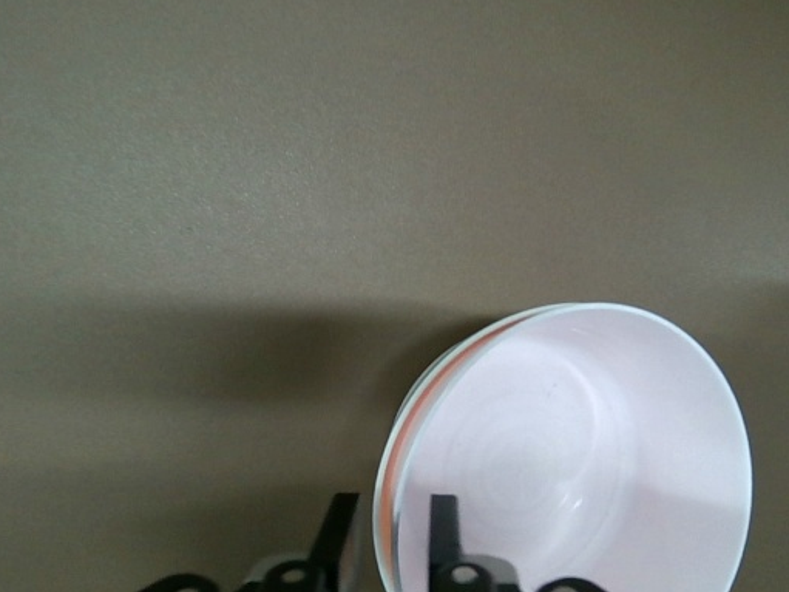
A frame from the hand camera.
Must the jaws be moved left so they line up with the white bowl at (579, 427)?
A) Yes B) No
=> B
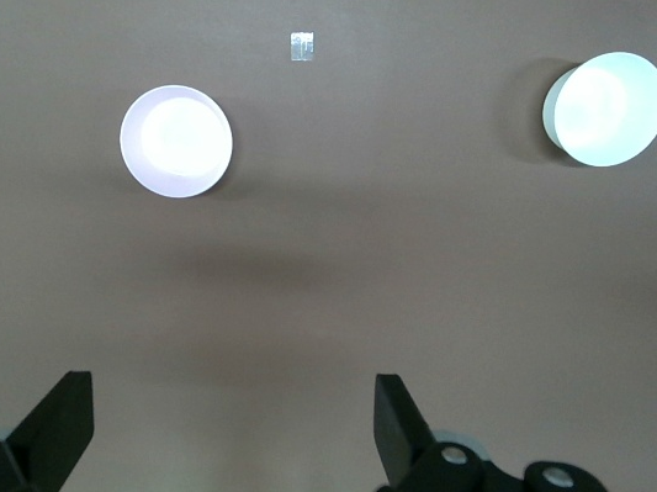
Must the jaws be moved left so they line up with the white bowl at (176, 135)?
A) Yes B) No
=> A
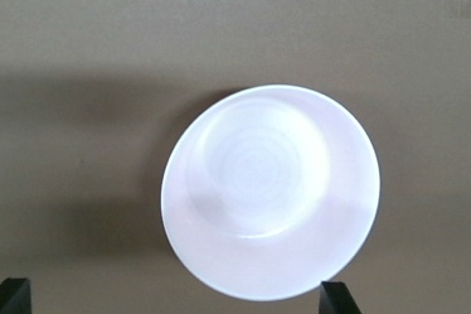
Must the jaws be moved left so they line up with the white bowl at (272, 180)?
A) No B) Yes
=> A
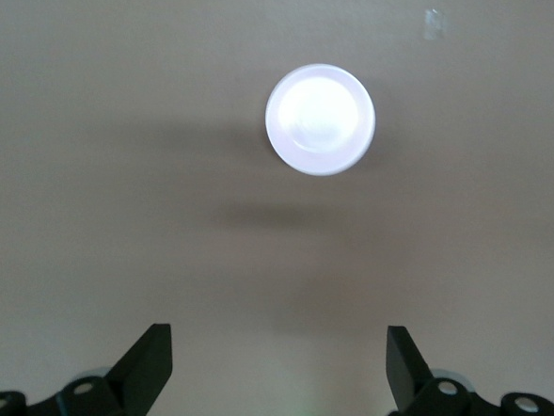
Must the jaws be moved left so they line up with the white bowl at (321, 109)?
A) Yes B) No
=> B
